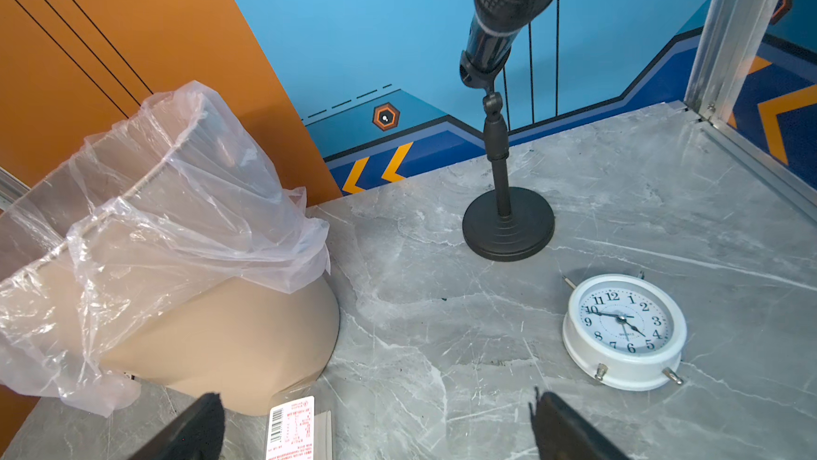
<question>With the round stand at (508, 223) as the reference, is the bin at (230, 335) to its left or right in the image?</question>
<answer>left</answer>
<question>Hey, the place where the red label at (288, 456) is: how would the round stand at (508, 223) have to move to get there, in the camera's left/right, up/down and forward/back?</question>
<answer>left 25.2 cm, down 20.9 cm, back 10.7 cm</answer>
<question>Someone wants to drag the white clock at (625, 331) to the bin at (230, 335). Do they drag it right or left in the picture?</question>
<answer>left</answer>
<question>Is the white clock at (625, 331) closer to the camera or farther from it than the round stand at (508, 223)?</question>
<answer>closer</answer>
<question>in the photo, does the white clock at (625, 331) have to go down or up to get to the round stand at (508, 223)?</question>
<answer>up</answer>
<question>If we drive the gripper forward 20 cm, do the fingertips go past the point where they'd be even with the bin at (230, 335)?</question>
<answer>yep</answer>
